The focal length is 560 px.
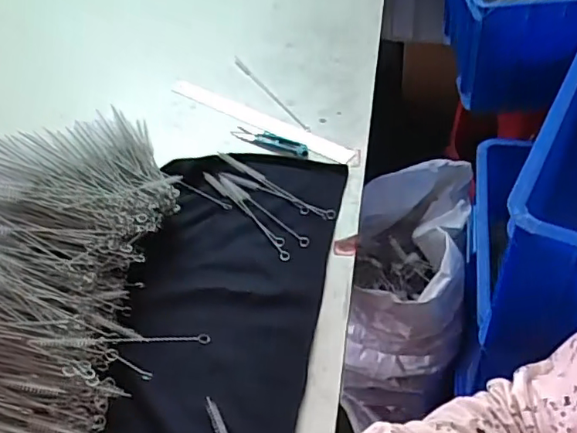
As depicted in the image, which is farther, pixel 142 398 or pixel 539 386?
pixel 142 398

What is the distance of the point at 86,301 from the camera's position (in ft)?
1.71

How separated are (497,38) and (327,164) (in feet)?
1.60

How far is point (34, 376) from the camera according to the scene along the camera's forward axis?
467 millimetres

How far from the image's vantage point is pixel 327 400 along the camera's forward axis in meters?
0.49

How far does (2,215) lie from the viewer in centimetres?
52.0

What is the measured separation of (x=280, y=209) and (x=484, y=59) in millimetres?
595

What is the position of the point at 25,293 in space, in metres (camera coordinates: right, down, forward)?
(-0.232, 0.068, 0.492)

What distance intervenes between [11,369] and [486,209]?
2.406 ft

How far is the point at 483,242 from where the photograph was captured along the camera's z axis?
0.85 meters

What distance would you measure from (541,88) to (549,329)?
2.197ft

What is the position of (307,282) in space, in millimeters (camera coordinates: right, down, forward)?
(20, 68, 584)

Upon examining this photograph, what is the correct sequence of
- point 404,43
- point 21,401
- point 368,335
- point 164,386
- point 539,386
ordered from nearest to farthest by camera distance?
point 539,386 < point 21,401 < point 164,386 < point 368,335 < point 404,43

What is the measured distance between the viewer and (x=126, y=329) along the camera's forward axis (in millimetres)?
527

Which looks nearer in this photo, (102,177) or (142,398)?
(142,398)

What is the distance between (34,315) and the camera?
1.596ft

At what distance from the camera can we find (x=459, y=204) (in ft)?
3.48

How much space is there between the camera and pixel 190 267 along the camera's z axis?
61.5 centimetres

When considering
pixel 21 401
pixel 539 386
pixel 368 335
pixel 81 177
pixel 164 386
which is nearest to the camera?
pixel 539 386

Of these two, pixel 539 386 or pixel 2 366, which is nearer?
pixel 539 386

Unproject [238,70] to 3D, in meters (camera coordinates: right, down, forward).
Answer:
(-0.083, -0.241, 0.935)

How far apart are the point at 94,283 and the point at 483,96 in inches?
33.92

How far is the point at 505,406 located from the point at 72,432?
0.34 metres
